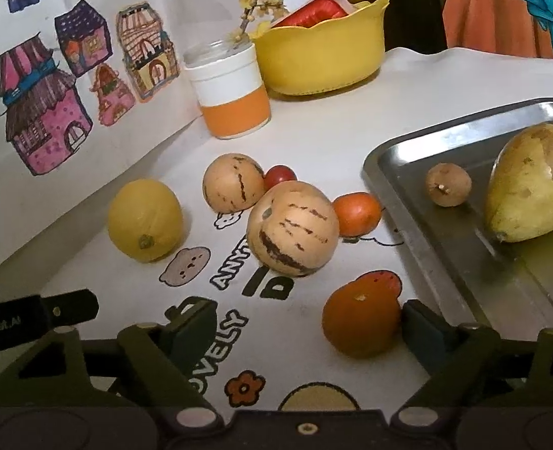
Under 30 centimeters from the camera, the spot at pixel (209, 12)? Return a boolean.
false
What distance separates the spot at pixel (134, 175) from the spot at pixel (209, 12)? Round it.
Roughly 24 centimeters.
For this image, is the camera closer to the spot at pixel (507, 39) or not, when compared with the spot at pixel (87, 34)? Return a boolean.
false
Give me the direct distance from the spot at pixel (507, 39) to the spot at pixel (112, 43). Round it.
It comes to 73 centimeters.
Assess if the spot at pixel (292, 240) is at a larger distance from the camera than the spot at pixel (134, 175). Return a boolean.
false
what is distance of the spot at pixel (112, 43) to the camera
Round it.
It's about 31 centimeters away.
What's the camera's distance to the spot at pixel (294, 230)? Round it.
Looks like 18 centimeters.
